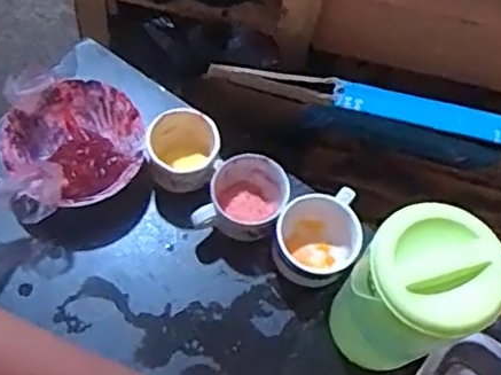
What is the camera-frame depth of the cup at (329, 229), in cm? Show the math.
Edge pixels: (317, 193), (317, 287)
Physical size parallel to the image plane ~ 10.2 cm
Apparent size = 287 - 193 = 94 px
Focal length ~ 670 px
Distance from the camera = focal length * physical size / apparent size = 670 * 10.2 / 94 = 72.7 cm
